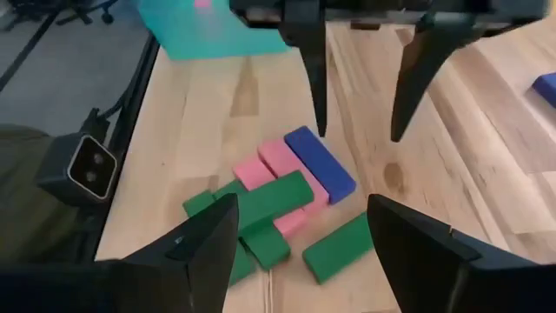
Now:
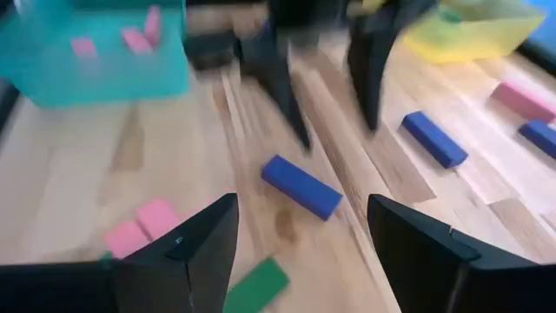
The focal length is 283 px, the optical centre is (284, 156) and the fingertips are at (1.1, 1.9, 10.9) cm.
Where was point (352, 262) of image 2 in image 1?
[465, 219]
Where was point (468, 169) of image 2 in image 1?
out of view
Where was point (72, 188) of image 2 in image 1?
[202, 127]
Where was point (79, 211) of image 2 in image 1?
[208, 146]
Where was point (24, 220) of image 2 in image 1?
[169, 150]
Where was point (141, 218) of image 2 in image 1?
[263, 155]
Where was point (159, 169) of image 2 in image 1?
[273, 116]
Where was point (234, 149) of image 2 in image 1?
[342, 104]
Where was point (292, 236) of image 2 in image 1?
[401, 188]
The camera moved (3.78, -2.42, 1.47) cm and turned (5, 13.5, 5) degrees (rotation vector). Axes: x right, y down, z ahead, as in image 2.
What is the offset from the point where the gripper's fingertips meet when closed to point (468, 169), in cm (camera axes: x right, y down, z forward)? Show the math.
Match in image 1: out of view, so can't triangulate
Estimated depth ≈ 30.0 cm
Right of the camera ≈ 19.7 cm
Down from the camera ≈ 1.3 cm
Offset = (right, down, depth) - fingertips = (19.7, 1.3, 30.0) - (1.1, 1.9, 10.9) = (18.6, -0.6, 19.1) cm
Between the fingers? no
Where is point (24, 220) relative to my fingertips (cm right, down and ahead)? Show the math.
Match in image 1: (169, 150)
Lens distortion: small
Corrected for the turn = (169, 150) rotated by (-5, -13.5, -5) degrees = (82, 190)
Parallax in x = 82 - 24 = 58 px
Pixels from centre = 82 - 284 = -202 px
Depth = (focal length × move right - pixels from centre × move ahead) / parallax = (283 × 3.78 - (-202) × 1.47) / 58 = (1069.74 - (-296.94)) / 58 = 1366.68 / 58 = 23.6 cm
Right of the camera ≈ -22.0 cm
Down from the camera ≈ 5.4 cm
Offset = (right, down, depth) - fingertips = (-22.0, 5.4, 23.6) - (1.1, 1.9, 10.9) = (-23.1, 3.5, 12.7) cm
Between the fingers? no
